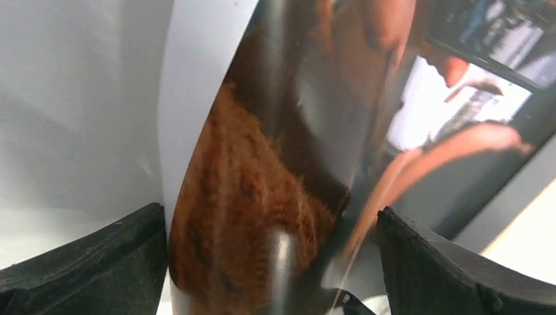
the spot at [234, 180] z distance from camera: 12.1 cm
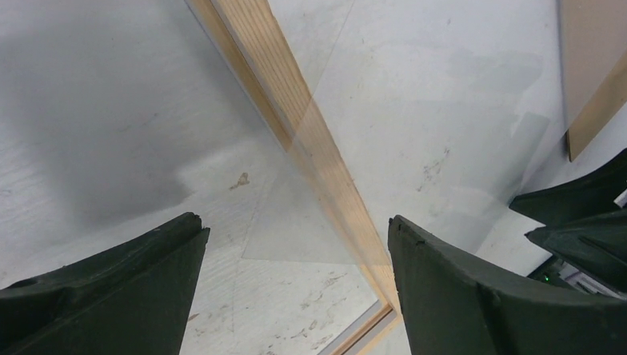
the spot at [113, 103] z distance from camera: 12.3 cm
